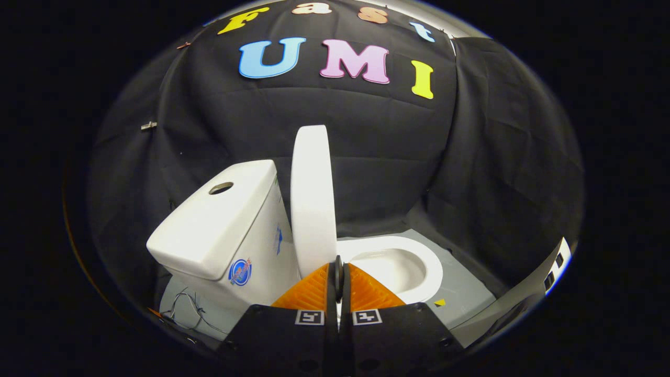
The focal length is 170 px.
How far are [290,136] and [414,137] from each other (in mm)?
725

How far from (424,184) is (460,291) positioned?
909 mm

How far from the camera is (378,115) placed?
805 mm

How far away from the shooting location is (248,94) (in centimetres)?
57.2

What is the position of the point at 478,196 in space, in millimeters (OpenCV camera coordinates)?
(948, 8, 894)

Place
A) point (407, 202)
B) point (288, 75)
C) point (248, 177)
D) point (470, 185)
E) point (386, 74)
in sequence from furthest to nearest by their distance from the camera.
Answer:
point (407, 202)
point (470, 185)
point (386, 74)
point (288, 75)
point (248, 177)

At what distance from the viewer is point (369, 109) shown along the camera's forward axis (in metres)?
0.773

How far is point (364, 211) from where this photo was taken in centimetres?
114.1

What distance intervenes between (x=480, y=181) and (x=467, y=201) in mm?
193

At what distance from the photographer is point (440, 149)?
105.7cm

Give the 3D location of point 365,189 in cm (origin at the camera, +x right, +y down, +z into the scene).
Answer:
(15.5, -4.1, 103.8)

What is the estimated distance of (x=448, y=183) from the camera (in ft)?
3.607

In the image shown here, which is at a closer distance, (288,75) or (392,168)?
(288,75)

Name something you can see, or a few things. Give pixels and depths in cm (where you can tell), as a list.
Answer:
- bowl (413, 262): 53.2 cm
- cloth wall (471, 173): 92.2 cm
- tank (220, 220)
- toilet lid (313, 199)

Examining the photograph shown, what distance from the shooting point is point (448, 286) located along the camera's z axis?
69.7 cm

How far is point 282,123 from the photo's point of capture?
0.704 m

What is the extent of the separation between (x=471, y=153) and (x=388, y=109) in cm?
68.2

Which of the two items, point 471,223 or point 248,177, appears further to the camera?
point 471,223
